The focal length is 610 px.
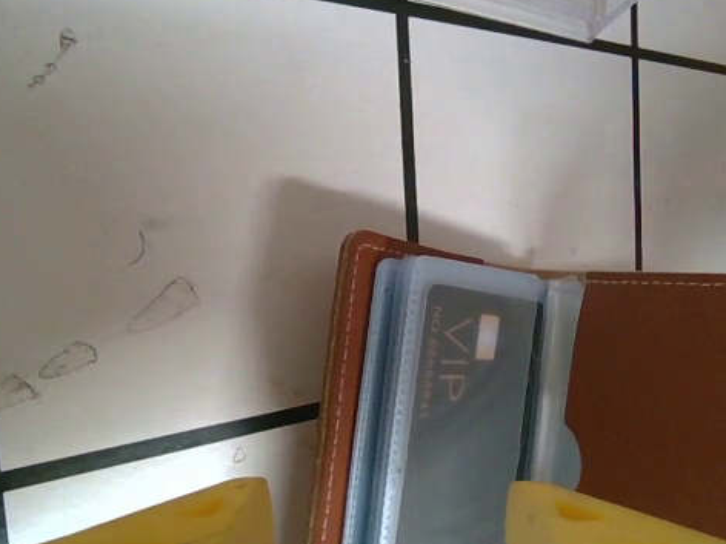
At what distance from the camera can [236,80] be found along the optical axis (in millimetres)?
136

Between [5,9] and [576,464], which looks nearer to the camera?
[5,9]

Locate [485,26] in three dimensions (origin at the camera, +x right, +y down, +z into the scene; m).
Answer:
(0.035, -0.070, 0.174)

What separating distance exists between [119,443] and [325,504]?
0.145 ft

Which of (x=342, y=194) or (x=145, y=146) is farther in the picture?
(x=342, y=194)

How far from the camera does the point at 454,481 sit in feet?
0.464

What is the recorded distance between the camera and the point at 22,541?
4.55 inches

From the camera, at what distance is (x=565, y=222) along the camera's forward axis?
7.62 inches

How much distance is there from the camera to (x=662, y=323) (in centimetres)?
14.8

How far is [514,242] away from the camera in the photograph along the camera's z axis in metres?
0.182

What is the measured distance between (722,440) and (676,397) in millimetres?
14

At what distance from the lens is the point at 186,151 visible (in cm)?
13.0

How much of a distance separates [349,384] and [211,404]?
0.103 feet

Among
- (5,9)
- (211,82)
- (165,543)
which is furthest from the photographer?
(211,82)

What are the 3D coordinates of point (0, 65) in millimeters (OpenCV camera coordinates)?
(-66, -38, 112)

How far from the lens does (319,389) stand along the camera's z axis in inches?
5.84

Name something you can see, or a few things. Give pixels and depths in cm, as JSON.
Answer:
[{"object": "grey credit card", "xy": [463, 423], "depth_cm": 14.2}, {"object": "bench", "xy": [122, 116], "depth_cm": 12.3}]

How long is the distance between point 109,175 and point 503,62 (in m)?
0.115
